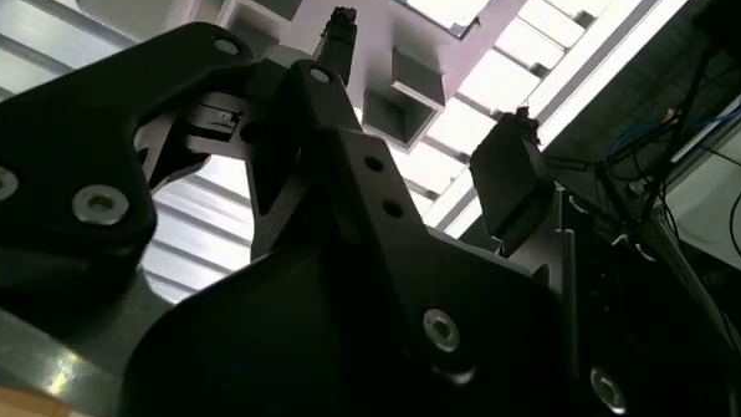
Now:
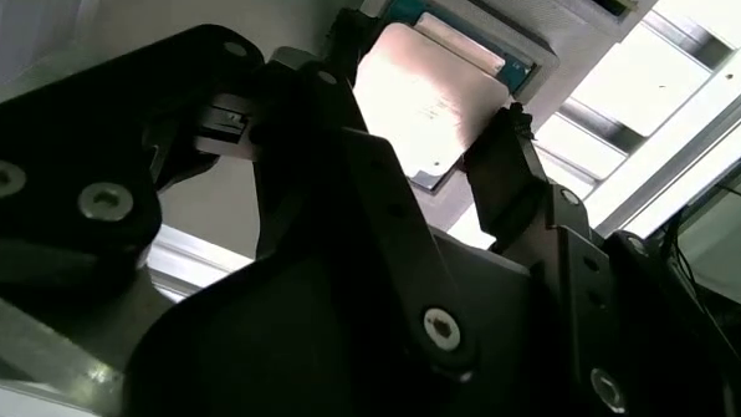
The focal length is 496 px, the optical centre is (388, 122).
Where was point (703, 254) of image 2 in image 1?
[688, 212]
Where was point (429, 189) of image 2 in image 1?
[459, 36]
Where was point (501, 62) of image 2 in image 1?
out of view
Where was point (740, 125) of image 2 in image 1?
[652, 6]
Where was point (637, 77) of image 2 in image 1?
out of view
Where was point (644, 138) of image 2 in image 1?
[593, 15]
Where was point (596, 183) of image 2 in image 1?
[563, 48]
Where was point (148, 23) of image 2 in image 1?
out of view
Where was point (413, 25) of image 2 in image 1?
out of view
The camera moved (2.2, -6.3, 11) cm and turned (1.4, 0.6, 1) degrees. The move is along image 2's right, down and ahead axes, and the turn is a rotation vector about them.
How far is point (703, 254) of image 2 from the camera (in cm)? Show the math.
Same point in image 1: (688, 212)
Lens distortion: small
Corrected for the turn = (688, 212) rotated by (-1.4, -0.6, -1) degrees = (684, 219)
Parallax in y = 219 - 254 = -35 px
Pixels from centre = 219 - 122 = 97 px
Depth = (focal length * move down - pixels from centre * move ahead) / parallax = (496 * (-6.3) - 97 * 11) / (-35) = (-3124.8 - 1067) / (-35) = -4191.8 / (-35) = 119.8 cm
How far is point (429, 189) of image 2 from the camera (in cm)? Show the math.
Same point in image 1: (459, 36)
Lens distortion: small
Corrected for the turn = (459, 36) rotated by (-1.4, -0.6, -1) degrees = (452, 47)
Parallax in y = 47 - 189 = -142 px
Pixels from centre = 47 - 122 = -75 px
Depth = (focal length * move down - pixels from centre * move ahead) / parallax = (496 * (-6.3) - (-75) * 11) / (-142) = (-3124.8 - (-825)) / (-142) = -2299.8 / (-142) = 16.2 cm
